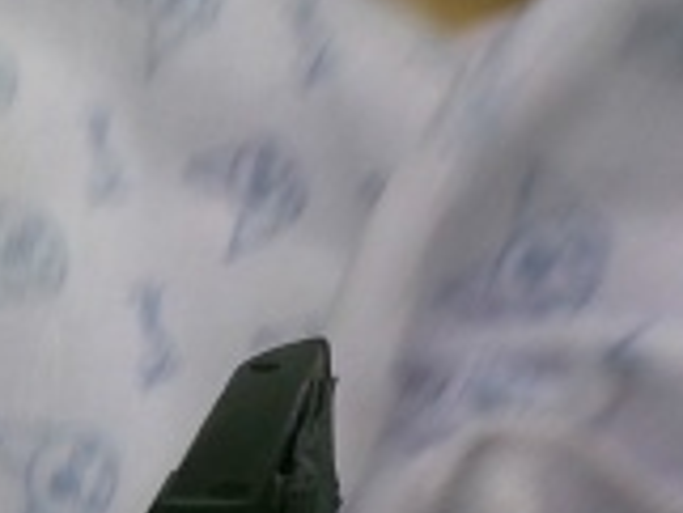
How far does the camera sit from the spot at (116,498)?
It's 0.195 meters away.
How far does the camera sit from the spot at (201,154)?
It's 0.238 meters away.
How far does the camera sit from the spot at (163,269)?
It's 0.222 meters away.
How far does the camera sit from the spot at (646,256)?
It's 0.205 meters away.
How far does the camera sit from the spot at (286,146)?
It's 0.235 meters away.
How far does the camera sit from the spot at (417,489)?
It's 0.180 meters away.
